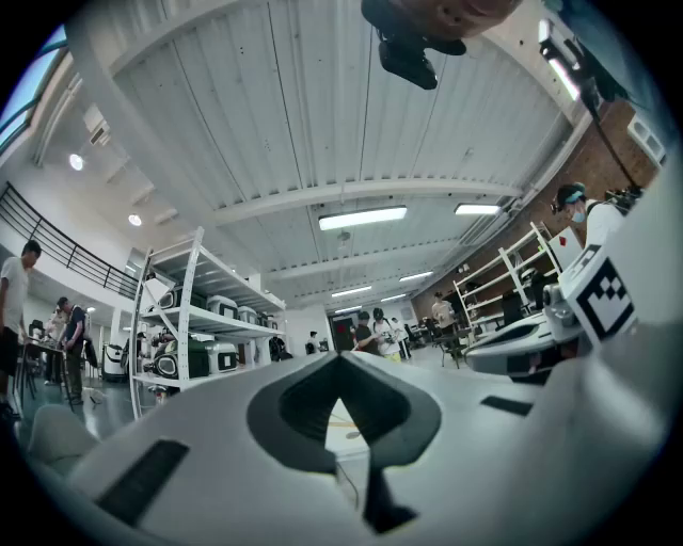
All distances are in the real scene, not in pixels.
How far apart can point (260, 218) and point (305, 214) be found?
0.637 meters

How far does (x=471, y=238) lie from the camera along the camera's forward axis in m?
3.539

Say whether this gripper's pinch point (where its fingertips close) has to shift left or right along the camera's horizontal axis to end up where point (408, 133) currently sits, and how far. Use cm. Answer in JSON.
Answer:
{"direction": "right", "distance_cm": 74.1}

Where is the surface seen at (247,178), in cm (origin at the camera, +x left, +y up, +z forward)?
(102.7, 105.6, 149.6)

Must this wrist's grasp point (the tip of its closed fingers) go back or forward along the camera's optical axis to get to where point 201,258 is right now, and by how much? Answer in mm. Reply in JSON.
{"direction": "forward", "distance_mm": 860}

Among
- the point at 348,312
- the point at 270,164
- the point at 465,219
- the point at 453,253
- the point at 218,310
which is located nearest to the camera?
the point at 218,310

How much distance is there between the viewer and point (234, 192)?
1594 mm

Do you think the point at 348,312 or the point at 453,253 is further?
the point at 348,312

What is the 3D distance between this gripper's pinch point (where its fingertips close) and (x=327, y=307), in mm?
5835

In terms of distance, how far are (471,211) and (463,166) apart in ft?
2.620

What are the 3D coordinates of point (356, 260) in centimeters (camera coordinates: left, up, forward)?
(-39.4, 28.6, 361.0)

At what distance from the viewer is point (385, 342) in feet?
8.501

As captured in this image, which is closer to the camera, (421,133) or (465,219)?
(421,133)

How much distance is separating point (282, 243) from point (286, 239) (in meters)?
0.133

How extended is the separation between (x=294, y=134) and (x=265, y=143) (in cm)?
28.9

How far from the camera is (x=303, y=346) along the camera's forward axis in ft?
17.868

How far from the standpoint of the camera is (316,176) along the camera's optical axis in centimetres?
169.9

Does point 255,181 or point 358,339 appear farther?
point 358,339

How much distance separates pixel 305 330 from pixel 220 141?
5702mm

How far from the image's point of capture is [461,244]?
3.757 m

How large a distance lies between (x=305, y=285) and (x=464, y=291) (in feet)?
15.925

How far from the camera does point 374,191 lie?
5.972ft

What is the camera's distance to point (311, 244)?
290.2 centimetres

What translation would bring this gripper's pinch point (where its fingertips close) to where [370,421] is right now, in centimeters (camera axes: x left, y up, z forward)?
(-0.8, -2.3, -4.6)

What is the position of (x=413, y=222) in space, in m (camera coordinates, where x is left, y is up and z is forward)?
(-1.436, 0.994, 2.890)

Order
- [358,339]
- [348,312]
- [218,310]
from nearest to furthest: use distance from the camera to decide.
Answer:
[218,310], [358,339], [348,312]

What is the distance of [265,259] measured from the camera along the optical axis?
2.974 meters
